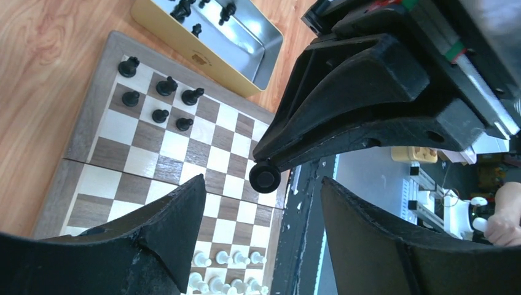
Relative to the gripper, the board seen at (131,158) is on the left.
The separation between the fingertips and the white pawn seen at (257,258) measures 9.8 in.
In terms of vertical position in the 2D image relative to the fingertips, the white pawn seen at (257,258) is further down.
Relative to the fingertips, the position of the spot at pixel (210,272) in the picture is lower.
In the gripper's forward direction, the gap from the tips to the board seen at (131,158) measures 3.4 in.
